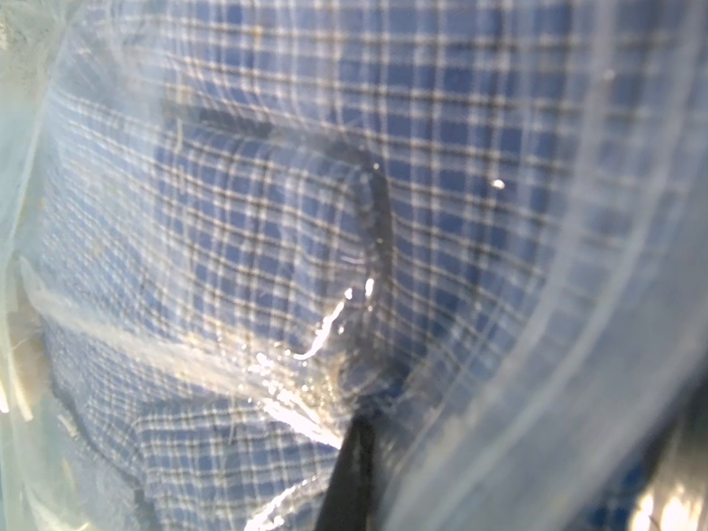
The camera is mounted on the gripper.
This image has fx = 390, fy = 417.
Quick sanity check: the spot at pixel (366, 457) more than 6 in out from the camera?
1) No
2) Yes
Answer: 1) No
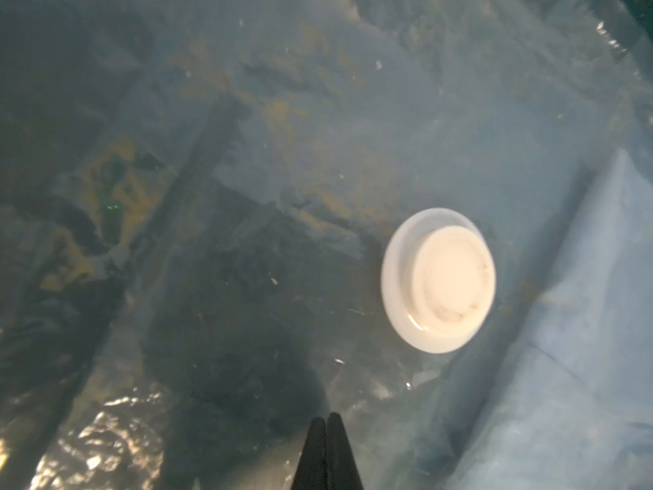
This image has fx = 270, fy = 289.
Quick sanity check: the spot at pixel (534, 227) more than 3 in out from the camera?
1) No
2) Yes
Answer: 2) Yes
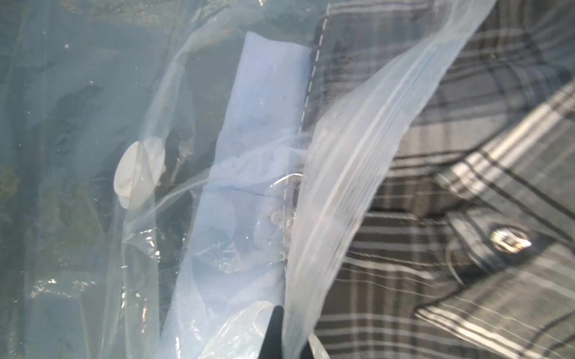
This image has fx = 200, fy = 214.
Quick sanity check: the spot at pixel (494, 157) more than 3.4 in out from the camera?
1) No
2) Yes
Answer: 2) Yes
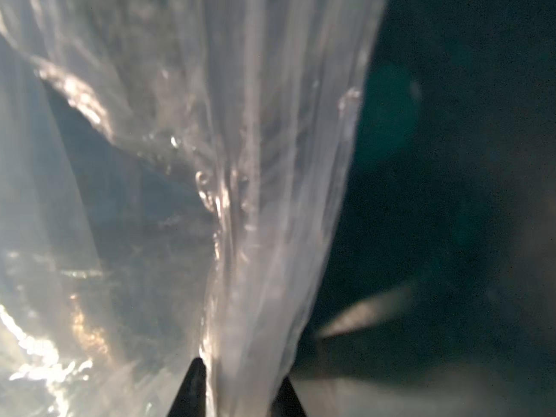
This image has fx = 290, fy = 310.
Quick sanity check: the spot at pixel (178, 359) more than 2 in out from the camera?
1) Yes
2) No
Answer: 1) Yes
